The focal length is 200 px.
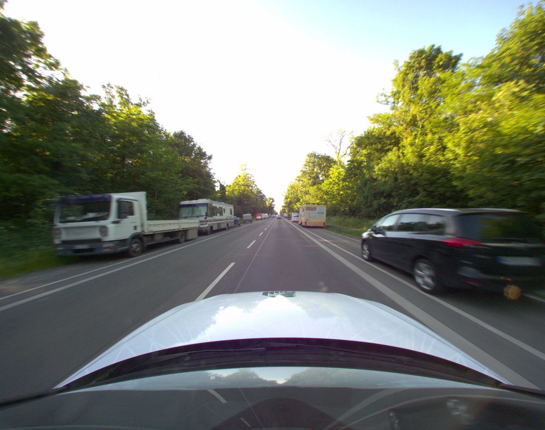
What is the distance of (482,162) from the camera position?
31.9 ft

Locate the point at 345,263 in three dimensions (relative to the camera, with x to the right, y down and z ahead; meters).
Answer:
(2.13, 1.51, 6.26)

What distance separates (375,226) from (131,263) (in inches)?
327

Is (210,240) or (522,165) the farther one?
(210,240)

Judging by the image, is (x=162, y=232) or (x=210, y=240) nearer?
(x=162, y=232)

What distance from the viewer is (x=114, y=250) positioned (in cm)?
750

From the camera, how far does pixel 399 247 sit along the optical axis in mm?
4793

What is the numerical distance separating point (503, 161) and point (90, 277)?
52.4 feet

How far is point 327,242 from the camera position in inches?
433

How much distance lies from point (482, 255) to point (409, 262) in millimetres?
1328

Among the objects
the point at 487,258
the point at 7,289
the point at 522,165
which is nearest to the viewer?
the point at 487,258

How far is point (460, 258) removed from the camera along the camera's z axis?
132 inches

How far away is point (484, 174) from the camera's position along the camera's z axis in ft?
35.4

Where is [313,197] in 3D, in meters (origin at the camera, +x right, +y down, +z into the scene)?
(10.64, -4.53, 58.05)

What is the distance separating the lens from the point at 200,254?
8.31m

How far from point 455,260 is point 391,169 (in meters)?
16.5

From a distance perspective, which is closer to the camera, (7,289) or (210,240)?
(7,289)

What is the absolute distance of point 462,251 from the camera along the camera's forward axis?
11.0ft

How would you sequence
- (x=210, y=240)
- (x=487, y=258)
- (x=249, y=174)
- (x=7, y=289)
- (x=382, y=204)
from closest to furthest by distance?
1. (x=487, y=258)
2. (x=7, y=289)
3. (x=210, y=240)
4. (x=382, y=204)
5. (x=249, y=174)

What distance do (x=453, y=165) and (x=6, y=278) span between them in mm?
21073

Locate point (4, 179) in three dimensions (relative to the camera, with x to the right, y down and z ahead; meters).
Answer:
(-13.90, -1.73, 10.41)

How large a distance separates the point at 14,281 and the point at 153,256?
3.51 metres

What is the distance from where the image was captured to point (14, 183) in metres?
11.1
